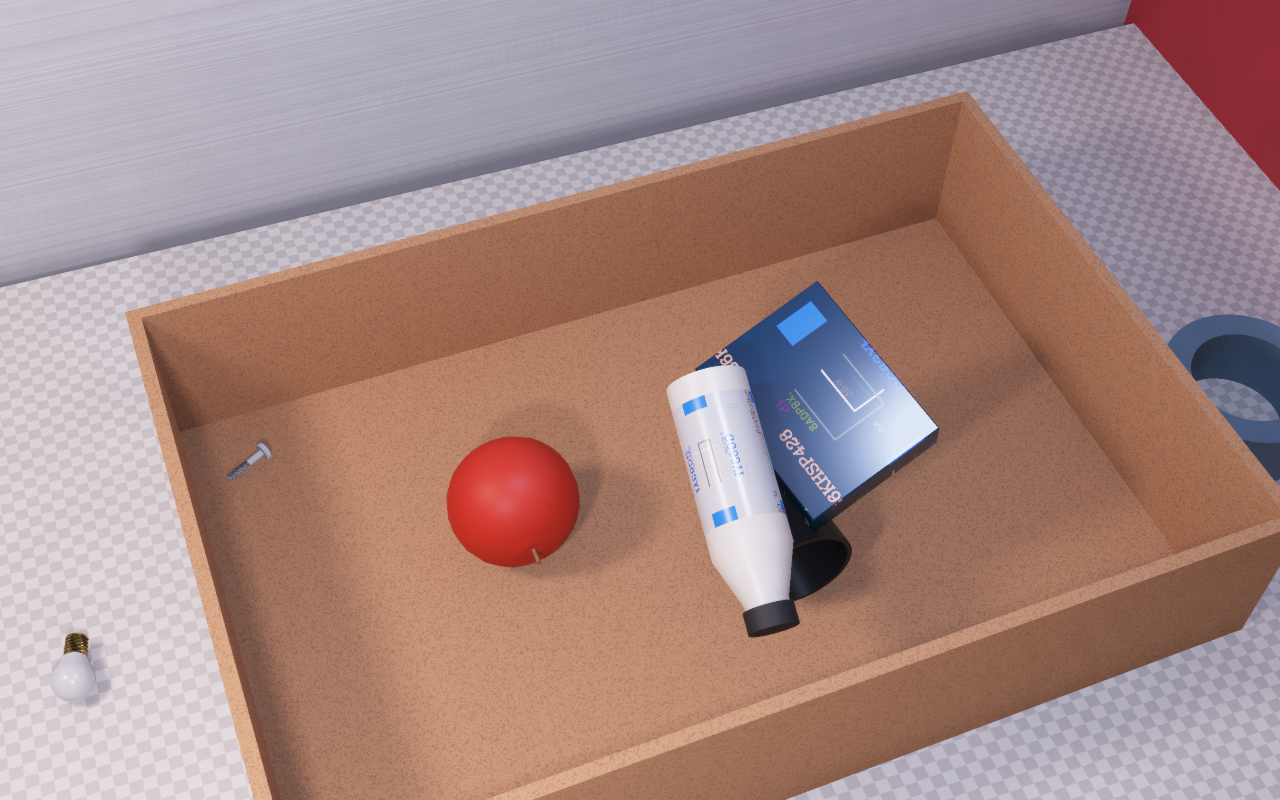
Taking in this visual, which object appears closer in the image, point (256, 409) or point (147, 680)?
point (147, 680)

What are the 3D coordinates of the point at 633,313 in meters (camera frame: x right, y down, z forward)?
(-0.005, -0.063, 1.166)

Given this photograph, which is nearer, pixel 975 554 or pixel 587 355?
pixel 975 554

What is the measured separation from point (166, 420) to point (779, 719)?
40.1cm

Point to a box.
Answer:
[826,405]

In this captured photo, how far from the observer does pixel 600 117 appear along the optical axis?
1.276 m

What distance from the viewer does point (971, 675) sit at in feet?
2.953

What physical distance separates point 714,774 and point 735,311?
0.404 meters

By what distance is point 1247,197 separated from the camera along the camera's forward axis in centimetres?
125.8

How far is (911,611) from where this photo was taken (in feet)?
3.322

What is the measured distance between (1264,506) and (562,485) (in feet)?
1.367

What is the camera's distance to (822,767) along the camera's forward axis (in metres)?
0.919

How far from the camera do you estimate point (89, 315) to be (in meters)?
1.159

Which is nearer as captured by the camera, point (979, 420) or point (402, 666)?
point (402, 666)

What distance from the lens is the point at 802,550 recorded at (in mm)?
1027

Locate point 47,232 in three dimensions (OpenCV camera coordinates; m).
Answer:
(-0.433, -0.122, 1.170)

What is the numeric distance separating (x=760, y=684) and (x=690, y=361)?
260 millimetres

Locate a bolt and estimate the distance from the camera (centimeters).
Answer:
(250, 461), 106.6 centimeters

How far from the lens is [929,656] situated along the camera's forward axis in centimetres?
85.9
